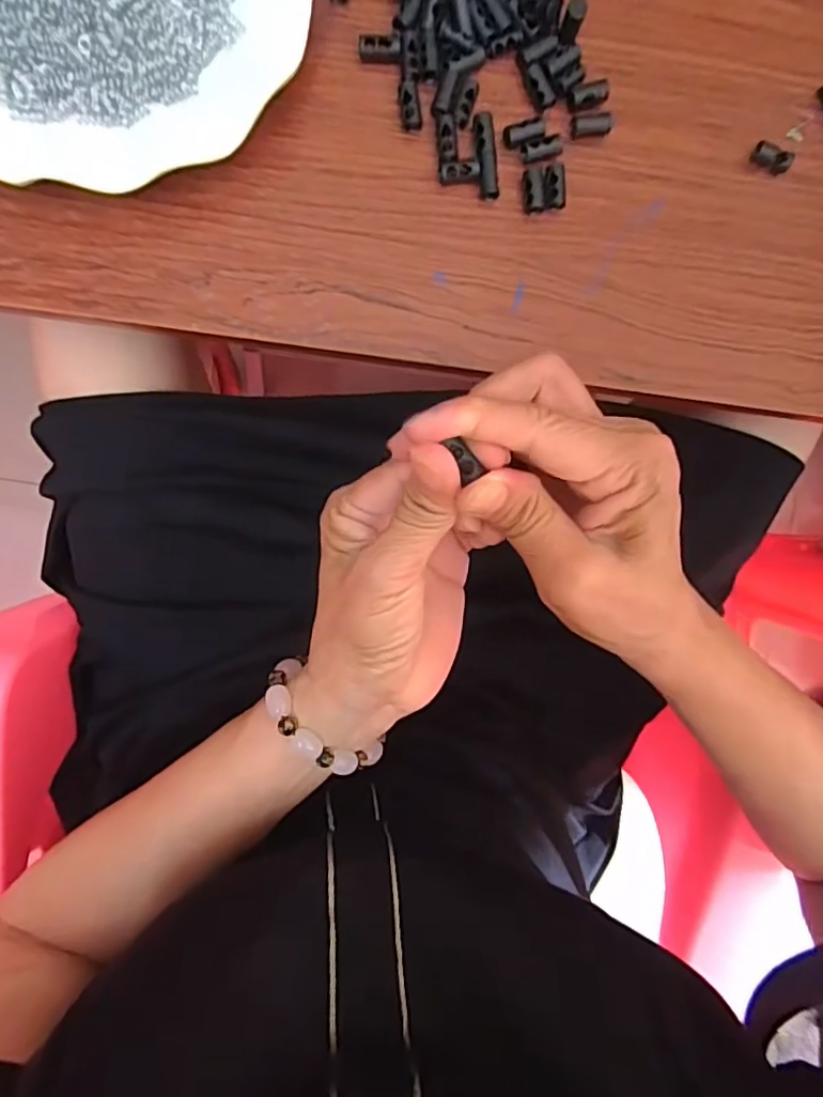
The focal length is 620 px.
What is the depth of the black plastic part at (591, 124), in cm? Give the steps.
Endpoints: (570, 127), (613, 123)
Physical size ≈ 2.1 cm
Size in the image = √((613 − 570)² + (127 − 123)²) = 43 px
Depth = focal length × physical size / size in the image = 620 × 2.1 / 43 = 30.3 cm
